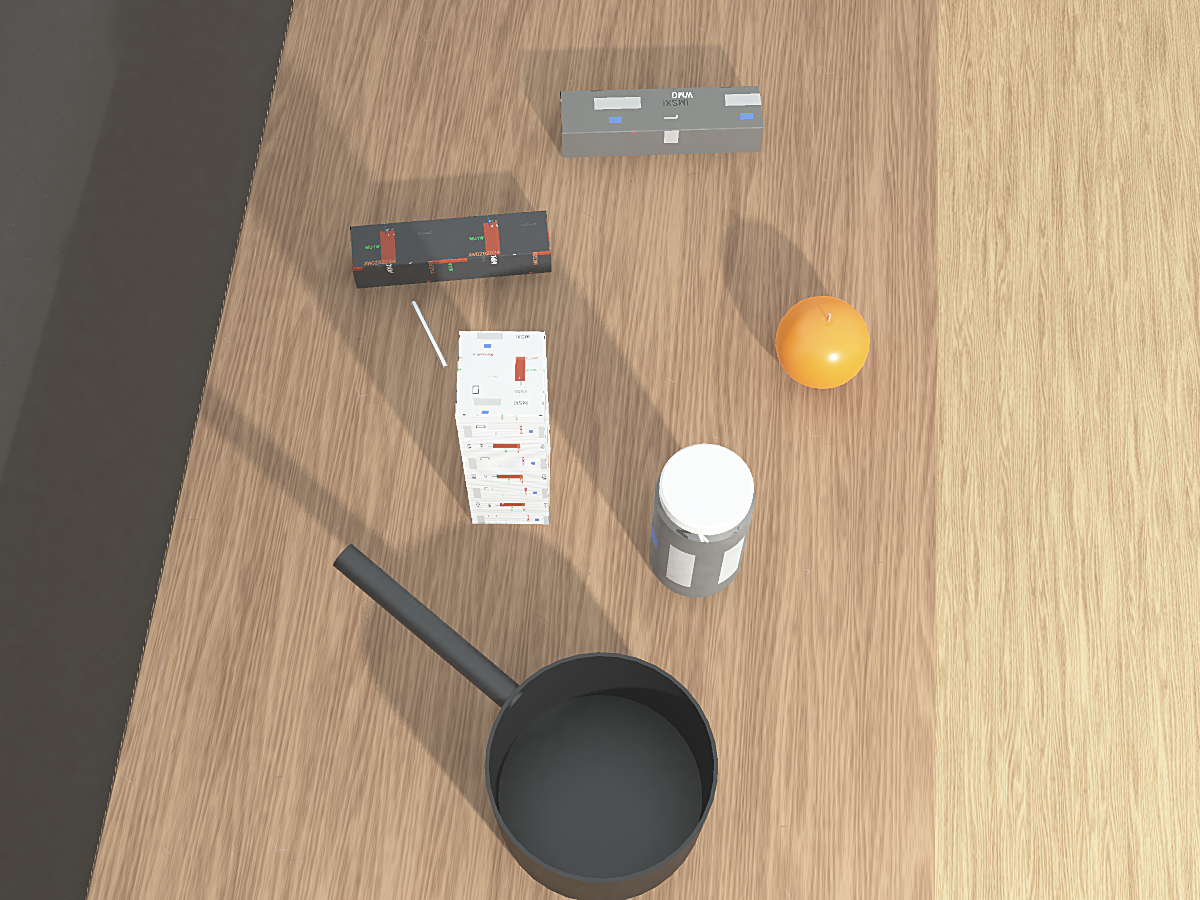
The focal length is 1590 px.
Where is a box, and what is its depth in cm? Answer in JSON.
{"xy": [504, 425], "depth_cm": 117.1}
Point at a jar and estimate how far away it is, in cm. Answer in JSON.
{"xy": [701, 520], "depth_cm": 118.4}
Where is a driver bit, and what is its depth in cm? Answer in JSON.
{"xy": [429, 334], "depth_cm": 141.3}
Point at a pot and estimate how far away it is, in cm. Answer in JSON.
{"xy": [579, 757], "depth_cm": 124.9}
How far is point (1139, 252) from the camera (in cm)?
227.5
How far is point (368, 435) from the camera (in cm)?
137.4
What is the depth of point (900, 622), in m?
1.304
